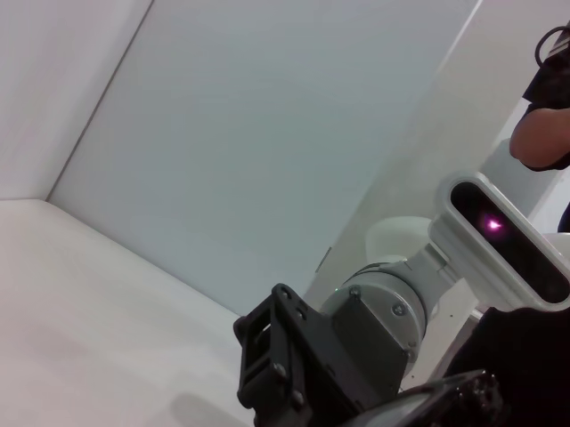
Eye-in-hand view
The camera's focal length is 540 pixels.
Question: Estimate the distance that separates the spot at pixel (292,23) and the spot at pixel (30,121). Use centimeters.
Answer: approx. 35.3 cm

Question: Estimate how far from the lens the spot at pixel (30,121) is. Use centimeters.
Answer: approx. 64.7 cm

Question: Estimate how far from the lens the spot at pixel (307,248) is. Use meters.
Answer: approx. 0.760 m

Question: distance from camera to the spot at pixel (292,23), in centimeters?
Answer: approx. 72.9 cm

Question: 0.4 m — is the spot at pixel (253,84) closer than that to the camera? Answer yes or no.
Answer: no

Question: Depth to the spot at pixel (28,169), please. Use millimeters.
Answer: approx. 702 mm

